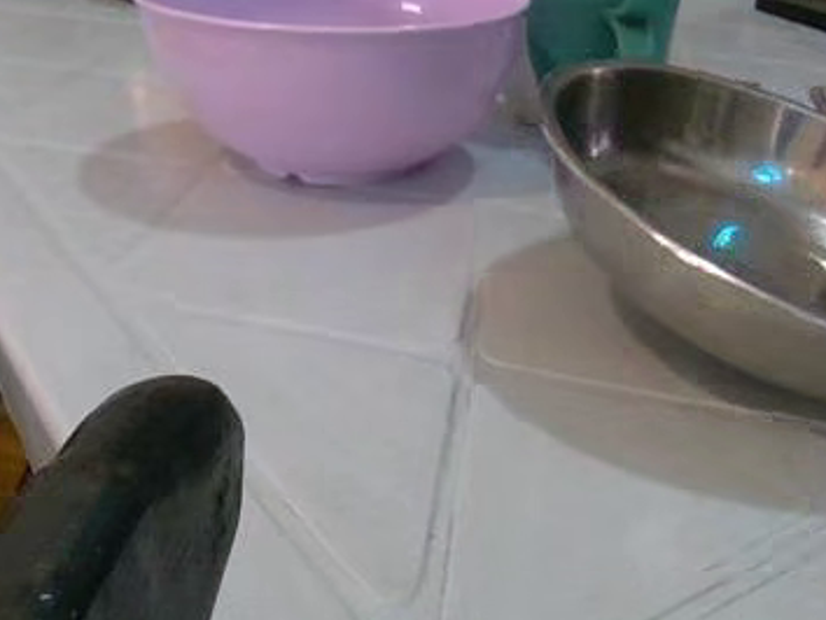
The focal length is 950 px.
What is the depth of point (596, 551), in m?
0.196
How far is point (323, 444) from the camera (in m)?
0.221
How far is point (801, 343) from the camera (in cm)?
22.3
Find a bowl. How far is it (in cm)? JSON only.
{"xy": [330, 68], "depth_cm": 30.0}
